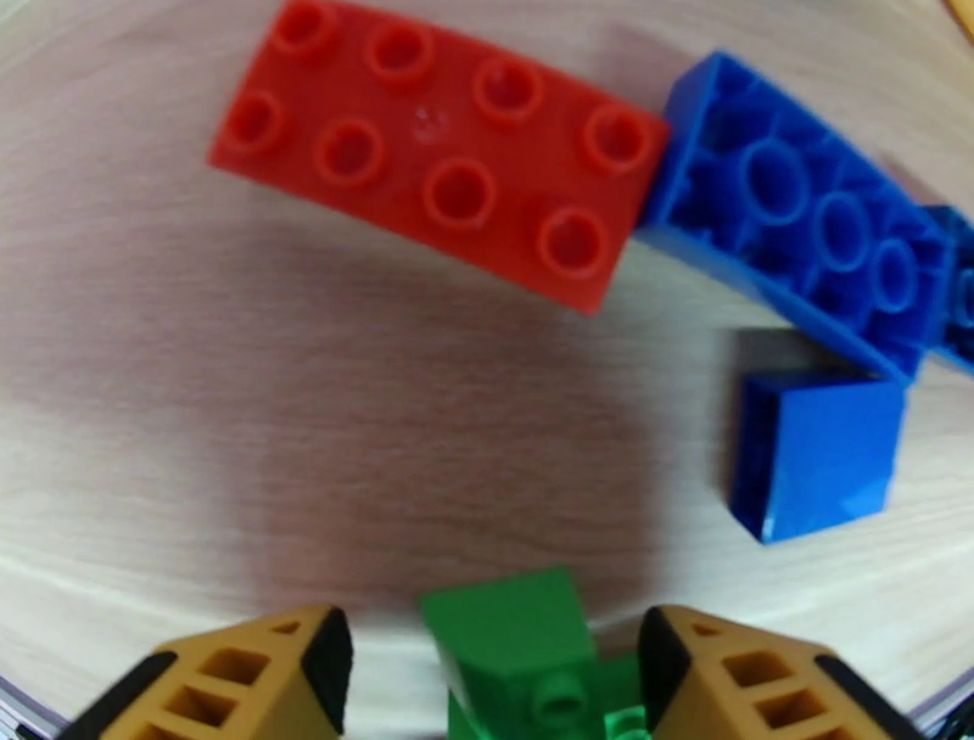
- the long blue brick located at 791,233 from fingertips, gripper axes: Right by 5 cm, up by 7 cm and forward by 1 cm
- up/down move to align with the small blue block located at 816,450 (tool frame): Up by 4 cm
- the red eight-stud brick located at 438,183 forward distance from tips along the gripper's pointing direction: 1 cm
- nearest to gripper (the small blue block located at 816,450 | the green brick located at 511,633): The green brick
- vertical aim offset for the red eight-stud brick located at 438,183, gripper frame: Up by 8 cm
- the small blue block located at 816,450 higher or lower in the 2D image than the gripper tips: Higher
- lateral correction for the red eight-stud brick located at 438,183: Left by 1 cm
